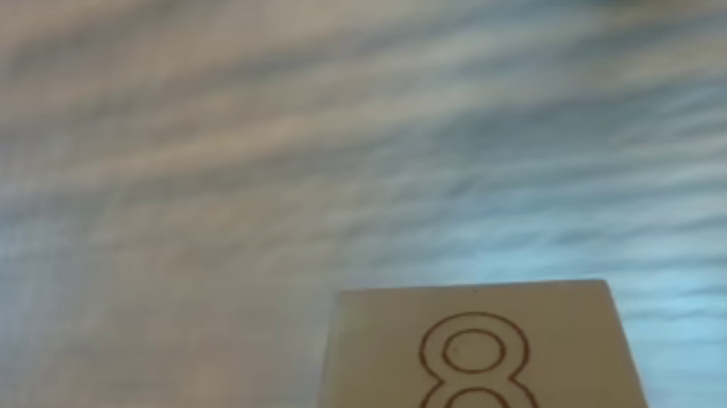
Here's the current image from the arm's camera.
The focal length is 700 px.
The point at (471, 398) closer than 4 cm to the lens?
no
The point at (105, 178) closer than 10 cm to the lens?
no
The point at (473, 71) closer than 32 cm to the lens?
yes
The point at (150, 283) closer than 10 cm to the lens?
no
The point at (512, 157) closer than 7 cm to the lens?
no
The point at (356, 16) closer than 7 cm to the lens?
no
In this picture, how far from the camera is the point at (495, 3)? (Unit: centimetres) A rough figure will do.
14 cm
